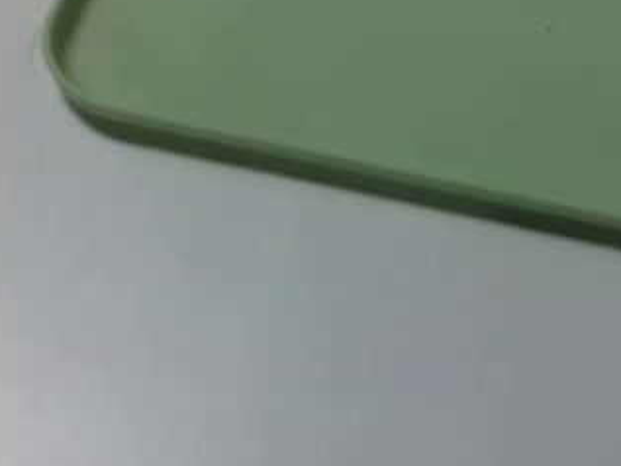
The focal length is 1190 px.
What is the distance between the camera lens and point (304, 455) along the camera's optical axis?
36.1 cm

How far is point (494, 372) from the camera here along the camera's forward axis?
0.373 meters

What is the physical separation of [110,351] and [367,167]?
0.103 m

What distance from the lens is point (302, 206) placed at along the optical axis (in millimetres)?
402

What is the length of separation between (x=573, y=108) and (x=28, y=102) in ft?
0.629

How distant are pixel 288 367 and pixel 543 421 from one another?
0.081 metres

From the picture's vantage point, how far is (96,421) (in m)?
0.367

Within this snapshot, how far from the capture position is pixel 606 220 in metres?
0.392

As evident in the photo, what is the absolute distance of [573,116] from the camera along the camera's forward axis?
16.43 inches

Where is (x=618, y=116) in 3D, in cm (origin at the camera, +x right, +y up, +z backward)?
(10.9, 4.1, -41.7)

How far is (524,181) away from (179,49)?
0.133 meters

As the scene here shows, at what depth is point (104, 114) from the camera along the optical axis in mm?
414

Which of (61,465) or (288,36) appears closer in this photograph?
(61,465)

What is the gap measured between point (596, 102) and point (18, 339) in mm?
212

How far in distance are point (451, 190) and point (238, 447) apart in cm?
11.2

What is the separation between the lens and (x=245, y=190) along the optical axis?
406mm

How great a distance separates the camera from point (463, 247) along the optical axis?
39.4 cm

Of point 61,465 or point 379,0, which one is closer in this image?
point 61,465

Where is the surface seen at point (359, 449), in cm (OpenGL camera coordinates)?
(1.5, -6.5, -36.1)

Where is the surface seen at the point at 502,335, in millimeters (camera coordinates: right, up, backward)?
(61, -33, -379)
